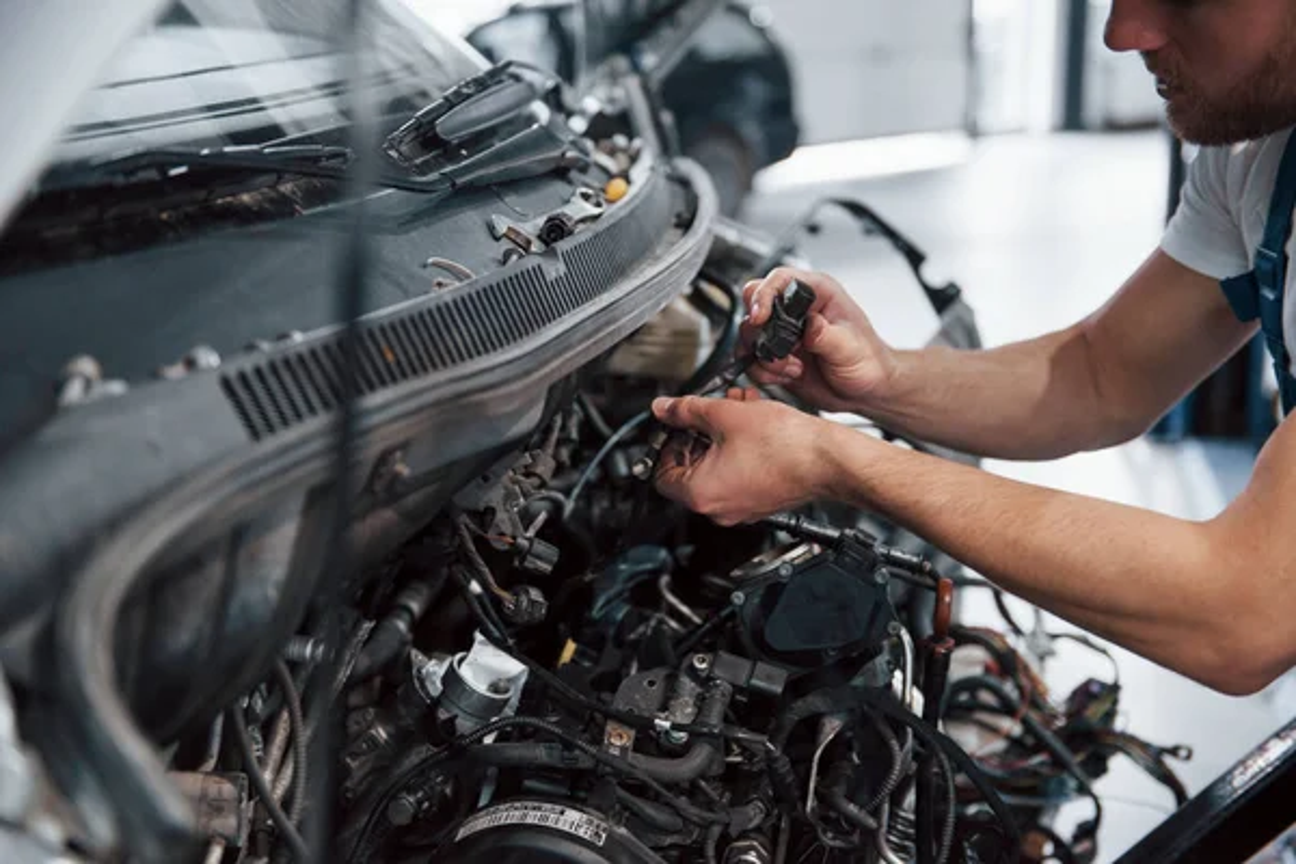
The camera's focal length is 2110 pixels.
> Where along the depth axis is the black plastic engine cover @ x=817, y=610, counting from the camera?
(A) 0.99 m (B) 1.66 m
(B)
> Where along the depth axis is the hose @ x=601, y=759, counting from the camera?
(A) 2.79 m (B) 1.57 m (C) 0.88 m
(B)
> Where along the depth axis is the spot at x=258, y=443, counting from the camera?
(A) 0.30 m (B) 2.70 m (C) 0.62 m (D) 1.30 m
(D)
